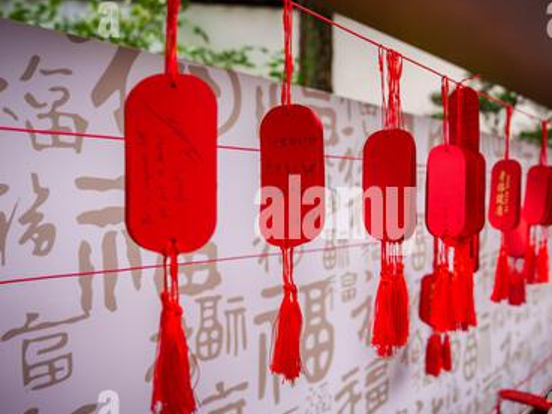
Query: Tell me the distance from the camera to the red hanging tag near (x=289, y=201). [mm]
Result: 501 mm, roughly.
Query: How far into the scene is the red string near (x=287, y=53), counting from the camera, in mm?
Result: 522 mm from the camera.
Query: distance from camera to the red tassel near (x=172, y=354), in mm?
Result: Somewhere near 472 mm.
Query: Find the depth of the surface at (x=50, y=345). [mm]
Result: Its depth is about 583 mm.
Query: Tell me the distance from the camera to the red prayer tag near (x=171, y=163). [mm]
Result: 442 mm, roughly.
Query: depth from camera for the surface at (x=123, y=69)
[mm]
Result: The camera is 619 mm from the surface at (x=123, y=69).
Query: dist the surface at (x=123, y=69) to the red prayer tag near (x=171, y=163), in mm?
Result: Best guess: 212 mm.
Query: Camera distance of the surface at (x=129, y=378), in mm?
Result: It's 646 mm away.
